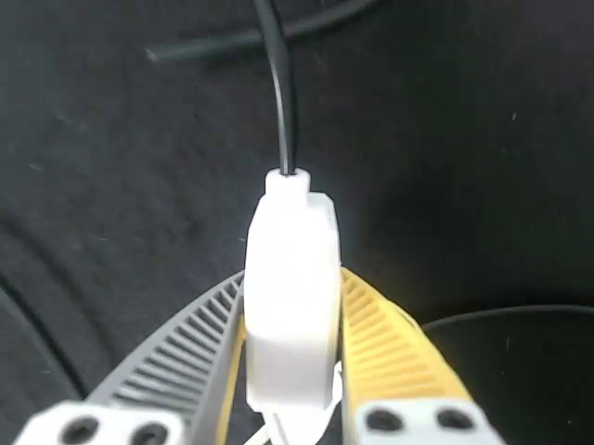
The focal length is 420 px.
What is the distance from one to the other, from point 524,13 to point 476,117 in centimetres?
3.6

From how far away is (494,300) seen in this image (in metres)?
0.146

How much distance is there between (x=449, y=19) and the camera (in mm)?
142

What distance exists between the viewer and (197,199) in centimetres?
15.8

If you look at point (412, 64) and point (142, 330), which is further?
point (142, 330)

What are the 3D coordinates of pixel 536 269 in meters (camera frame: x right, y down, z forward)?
(0.085, 0.018, 0.144)

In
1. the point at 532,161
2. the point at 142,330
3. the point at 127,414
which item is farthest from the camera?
the point at 142,330

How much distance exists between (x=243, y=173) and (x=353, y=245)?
4.8cm

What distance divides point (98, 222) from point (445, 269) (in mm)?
130

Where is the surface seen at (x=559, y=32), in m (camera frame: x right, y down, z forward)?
(0.089, -0.060, 0.138)

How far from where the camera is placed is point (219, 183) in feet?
0.514

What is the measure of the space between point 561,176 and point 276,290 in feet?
0.348

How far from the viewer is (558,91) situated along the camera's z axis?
139 millimetres

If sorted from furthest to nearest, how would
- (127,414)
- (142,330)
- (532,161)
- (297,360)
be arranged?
(142,330) → (532,161) → (297,360) → (127,414)

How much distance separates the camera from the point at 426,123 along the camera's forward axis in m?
0.145

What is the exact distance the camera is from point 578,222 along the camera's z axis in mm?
141

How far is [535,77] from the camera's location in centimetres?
14.0

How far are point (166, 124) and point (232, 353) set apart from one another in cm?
9.3

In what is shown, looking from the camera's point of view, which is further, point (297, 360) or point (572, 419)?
point (572, 419)

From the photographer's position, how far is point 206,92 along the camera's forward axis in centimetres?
15.5

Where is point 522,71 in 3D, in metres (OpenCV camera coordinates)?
(0.078, -0.048, 0.140)

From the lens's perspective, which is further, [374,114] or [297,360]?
[374,114]

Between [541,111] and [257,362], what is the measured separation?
121 millimetres
